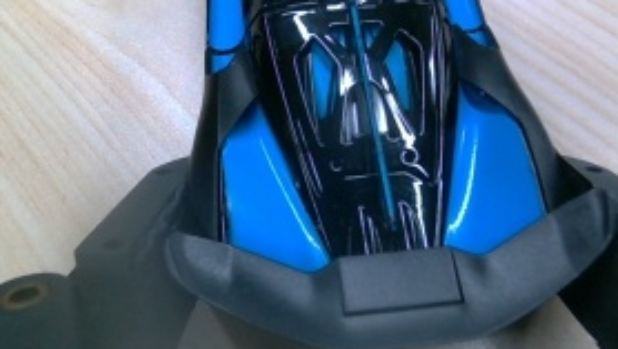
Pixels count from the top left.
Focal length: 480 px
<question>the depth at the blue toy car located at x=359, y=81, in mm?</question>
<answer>87 mm</answer>
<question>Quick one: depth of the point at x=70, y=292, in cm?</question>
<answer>6.1 cm</answer>
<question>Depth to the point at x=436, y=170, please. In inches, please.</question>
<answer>3.2 in</answer>
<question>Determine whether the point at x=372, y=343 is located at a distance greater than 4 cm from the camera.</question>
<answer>Yes</answer>
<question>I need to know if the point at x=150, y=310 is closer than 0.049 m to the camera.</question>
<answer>No</answer>
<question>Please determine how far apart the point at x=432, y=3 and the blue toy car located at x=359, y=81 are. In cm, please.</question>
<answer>2.4 cm</answer>
